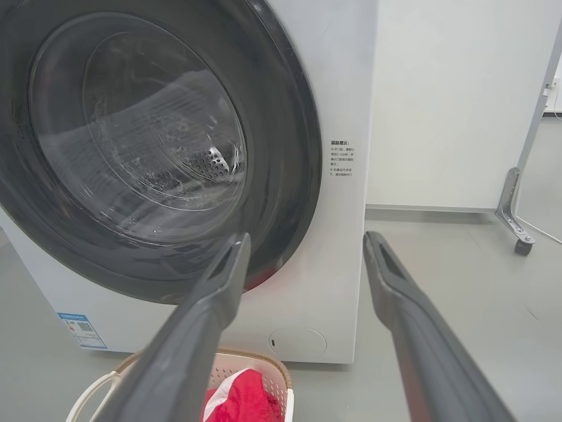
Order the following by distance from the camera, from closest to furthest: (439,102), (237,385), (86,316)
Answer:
1. (237,385)
2. (86,316)
3. (439,102)

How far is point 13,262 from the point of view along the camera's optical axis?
44.83 inches

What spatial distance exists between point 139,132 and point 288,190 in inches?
9.93

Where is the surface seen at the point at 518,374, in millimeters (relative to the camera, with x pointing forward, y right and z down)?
(505, 487, 336)

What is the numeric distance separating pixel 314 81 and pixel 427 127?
28.73 inches

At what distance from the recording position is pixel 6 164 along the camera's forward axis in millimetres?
458

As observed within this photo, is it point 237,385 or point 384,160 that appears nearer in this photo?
point 237,385

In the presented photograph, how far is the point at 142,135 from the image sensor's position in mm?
472

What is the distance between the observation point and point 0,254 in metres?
1.202

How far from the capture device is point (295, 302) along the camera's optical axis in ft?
1.655

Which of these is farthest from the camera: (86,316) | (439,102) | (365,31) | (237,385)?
(439,102)

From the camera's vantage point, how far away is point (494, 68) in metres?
0.808

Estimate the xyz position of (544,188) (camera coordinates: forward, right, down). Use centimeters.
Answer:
(126.7, 129.5, -11.9)

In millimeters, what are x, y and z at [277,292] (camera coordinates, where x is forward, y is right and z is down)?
(498, -5, 141)

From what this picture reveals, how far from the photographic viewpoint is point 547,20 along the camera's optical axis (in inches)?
28.64

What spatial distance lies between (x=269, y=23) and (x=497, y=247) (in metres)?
1.000

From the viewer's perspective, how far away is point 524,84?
0.805 metres

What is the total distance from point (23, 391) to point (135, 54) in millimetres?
734

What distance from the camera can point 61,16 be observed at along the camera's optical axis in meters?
0.363

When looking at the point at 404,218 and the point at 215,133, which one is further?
the point at 404,218

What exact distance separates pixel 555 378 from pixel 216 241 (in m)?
0.715

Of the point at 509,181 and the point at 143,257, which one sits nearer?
the point at 143,257

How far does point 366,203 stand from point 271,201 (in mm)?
768
